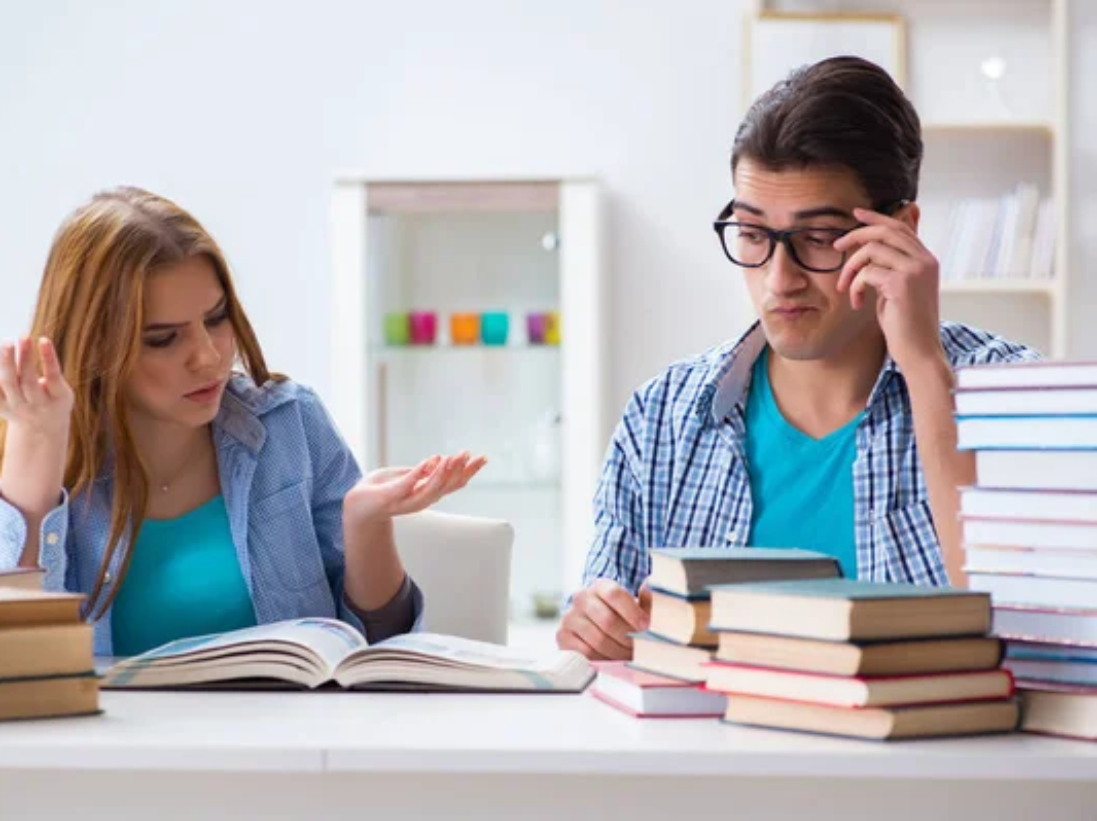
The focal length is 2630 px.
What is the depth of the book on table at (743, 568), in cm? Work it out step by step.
Edges: (649, 573), (841, 570)
Real span ≈ 16.5 cm
Span in pixels = √((841 − 649)² + (573 − 570)²) = 192 px
Distance from the camera = focal length × real span ÷ span in pixels = 2630 × 16.5 ÷ 192 = 226.0 cm
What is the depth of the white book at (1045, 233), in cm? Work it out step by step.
Edges: (1047, 197), (1040, 279)
Real span ≈ 17.4 cm
Span in pixels = √((1047 − 1040)² + (279 − 197)²) = 82 px
Distance from the camera = focal length × real span ÷ span in pixels = 2630 × 17.4 ÷ 82 = 558.1 cm
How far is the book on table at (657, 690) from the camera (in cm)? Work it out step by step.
Edges: (592, 680), (722, 716)
Real span ≈ 11.4 cm
Span in pixels = √((722 − 592)² + (716 − 680)²) = 135 px
Distance from the camera = focal length × real span ÷ span in pixels = 2630 × 11.4 ÷ 135 = 222.1 cm
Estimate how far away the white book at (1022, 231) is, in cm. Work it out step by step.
Edges: (1028, 184), (1019, 278)
Real span ≈ 20.3 cm
Span in pixels = √((1028 − 1019)² + (278 − 184)²) = 94 px
Distance from the camera = focal length × real span ÷ span in pixels = 2630 × 20.3 ÷ 94 = 568.0 cm
